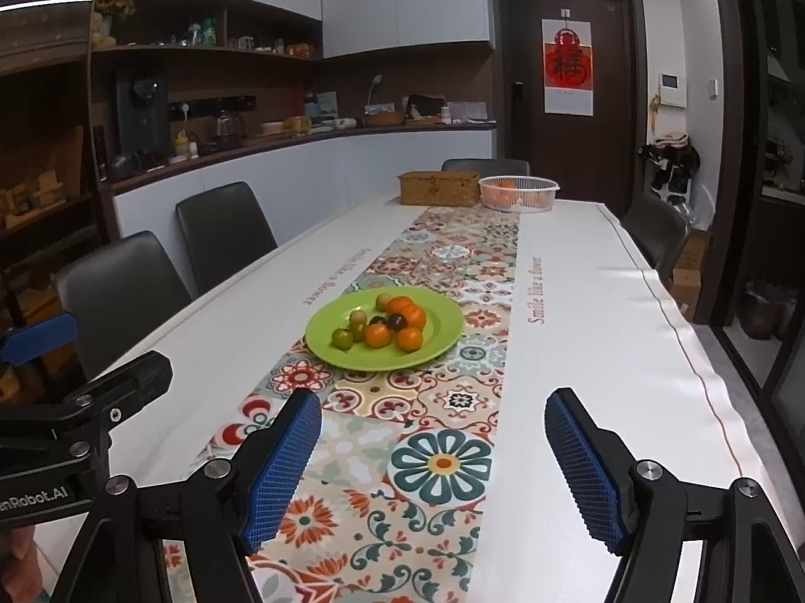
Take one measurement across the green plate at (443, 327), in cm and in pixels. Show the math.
True size ≈ 21.9 cm
Opposite edges: (305, 334), (463, 324)
Apparent size = √((463 - 305)² + (334 - 324)²) = 158 px
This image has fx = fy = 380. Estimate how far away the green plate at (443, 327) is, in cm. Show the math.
Distance from the camera = focal length · true size / apparent size = 380 · 21.9 / 158 = 52.7 cm
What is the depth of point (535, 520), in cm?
26.3
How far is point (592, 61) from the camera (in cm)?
204.6
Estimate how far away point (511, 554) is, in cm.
23.6
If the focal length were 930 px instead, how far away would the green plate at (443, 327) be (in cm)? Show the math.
Distance from the camera = focal length · true size / apparent size = 930 · 21.9 / 158 = 128.9 cm
